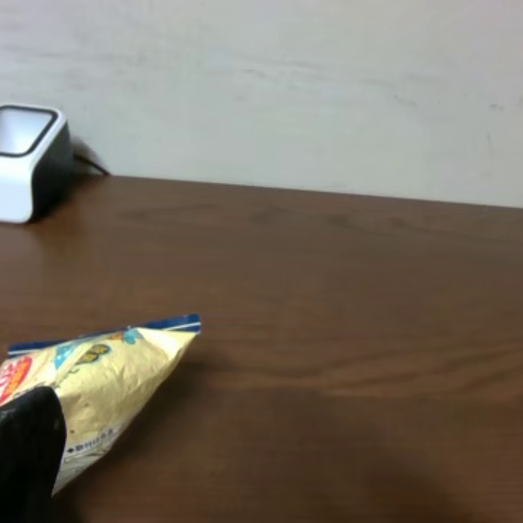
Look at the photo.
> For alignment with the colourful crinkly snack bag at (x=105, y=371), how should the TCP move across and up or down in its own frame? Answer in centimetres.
left: 9.1 centimetres; down: 6.8 centimetres
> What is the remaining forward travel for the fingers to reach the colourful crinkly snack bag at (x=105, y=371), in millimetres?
107 millimetres
